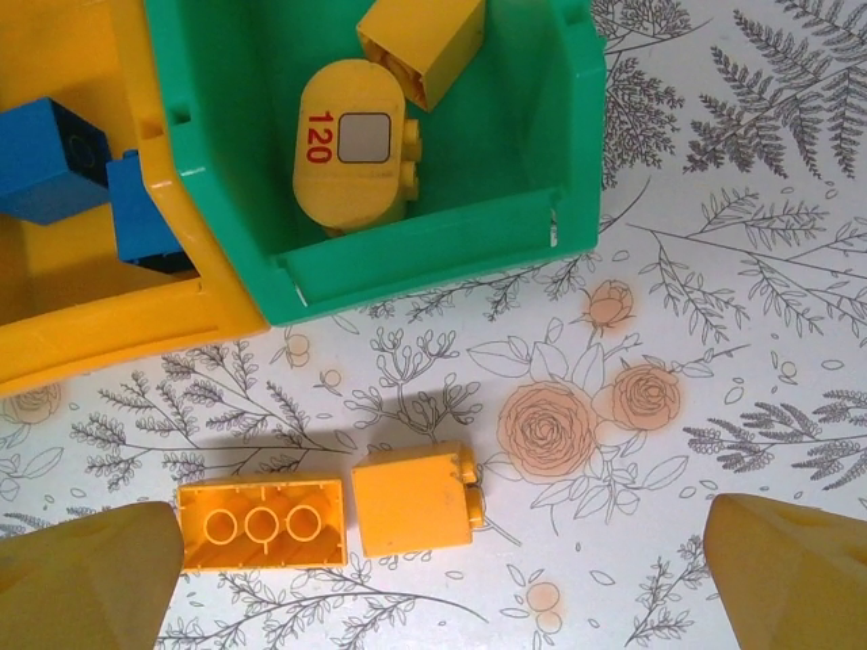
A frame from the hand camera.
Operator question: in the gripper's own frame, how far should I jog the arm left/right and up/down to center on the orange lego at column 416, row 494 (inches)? left: 0.3 / down: 2.3
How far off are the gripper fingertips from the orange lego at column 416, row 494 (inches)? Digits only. 3.7
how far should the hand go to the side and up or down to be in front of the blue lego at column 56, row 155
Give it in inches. left: 5.7 / up: 1.8
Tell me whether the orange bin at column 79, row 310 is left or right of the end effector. left
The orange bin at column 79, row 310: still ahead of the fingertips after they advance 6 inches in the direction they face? No
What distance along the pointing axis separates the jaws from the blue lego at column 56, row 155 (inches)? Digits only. 5.4
